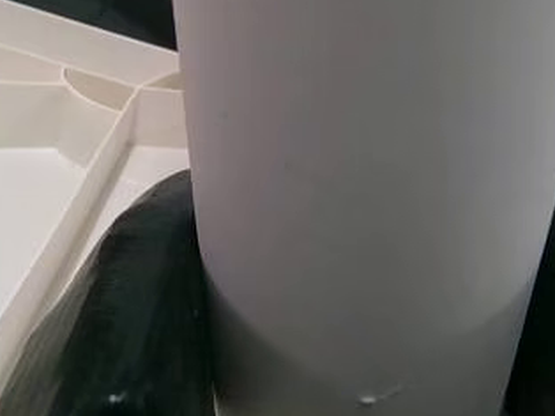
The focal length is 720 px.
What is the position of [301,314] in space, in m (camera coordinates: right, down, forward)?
(0.002, 0.009, 0.063)

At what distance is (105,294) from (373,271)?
0.024 meters

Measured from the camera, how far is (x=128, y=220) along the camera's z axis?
7.3 cm

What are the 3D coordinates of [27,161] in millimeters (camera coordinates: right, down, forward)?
(-102, -19, 291)

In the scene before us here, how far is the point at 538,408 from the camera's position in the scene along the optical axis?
0.070 metres

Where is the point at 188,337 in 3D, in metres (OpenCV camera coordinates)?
(-0.008, 0.011, 0.066)

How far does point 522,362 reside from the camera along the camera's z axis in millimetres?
73

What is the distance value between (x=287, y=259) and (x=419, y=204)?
0.012 m

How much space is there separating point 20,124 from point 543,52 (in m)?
0.277

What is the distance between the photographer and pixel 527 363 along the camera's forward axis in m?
0.072

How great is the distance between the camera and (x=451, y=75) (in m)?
0.052

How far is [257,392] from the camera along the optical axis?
7.2 centimetres

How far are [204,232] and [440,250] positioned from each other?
0.022 m

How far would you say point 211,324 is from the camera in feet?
0.242

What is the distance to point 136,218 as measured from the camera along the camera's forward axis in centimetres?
7.3

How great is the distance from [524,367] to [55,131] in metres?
0.263

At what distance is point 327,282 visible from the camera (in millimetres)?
60
